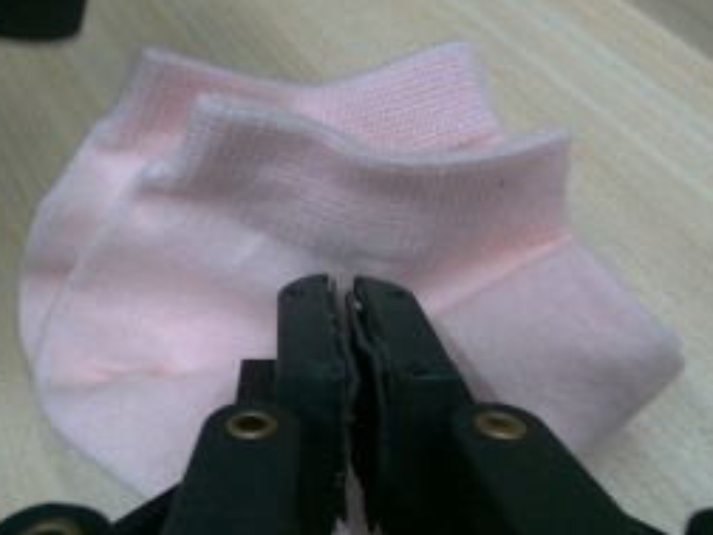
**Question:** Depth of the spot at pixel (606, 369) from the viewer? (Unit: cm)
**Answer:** 10.2cm

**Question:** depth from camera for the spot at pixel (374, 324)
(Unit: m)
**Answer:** 0.084m

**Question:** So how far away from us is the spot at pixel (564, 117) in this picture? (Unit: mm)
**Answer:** 141mm

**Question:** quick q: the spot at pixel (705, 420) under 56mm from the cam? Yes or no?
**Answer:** no

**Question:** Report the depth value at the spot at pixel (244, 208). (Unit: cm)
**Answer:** 9.1cm

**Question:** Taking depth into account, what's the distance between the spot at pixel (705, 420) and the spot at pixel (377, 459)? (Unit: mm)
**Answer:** 69mm

